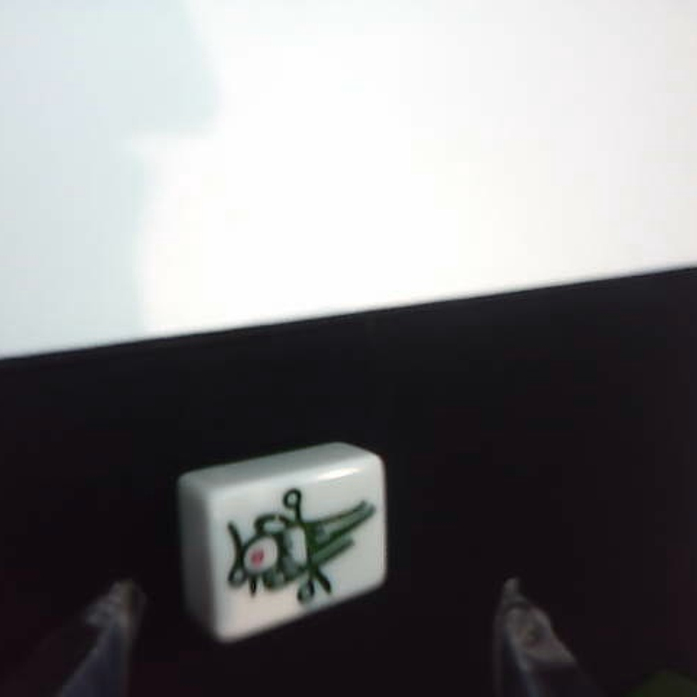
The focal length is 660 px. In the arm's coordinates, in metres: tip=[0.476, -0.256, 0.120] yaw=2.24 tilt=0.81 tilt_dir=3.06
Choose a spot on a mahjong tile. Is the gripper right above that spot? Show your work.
Mahjong tile: pixel (285, 539)
Spot straight below the gripper: (184, 538)
Offset right in the image ≈ 0.020 m
Offset up in the image ≈ -0.002 m
Image right, in the arm's axes = (cos(yaw), sin(yaw)) = (cos(2.24), sin(2.24)) = (-0.620, 0.784)
Image up, in the arm's axes = (-sin(yaw), cos(yaw)) = (-0.784, -0.620)
Move = offset right × image right + offset up × image up = 0.020 × (-0.620, 0.784) + (-0.002) × (-0.784, -0.620) = (-0.011, 0.017) m
Target = tip + move = (0.476, -0.256) + (-0.011, 0.017) = (0.465, -0.239) m
Length of the move = √((-0.011)² + 0.017²) = 0.02025 m
Lined up (within 0.02 m)? 0.02025 ≥ 0.02, so no
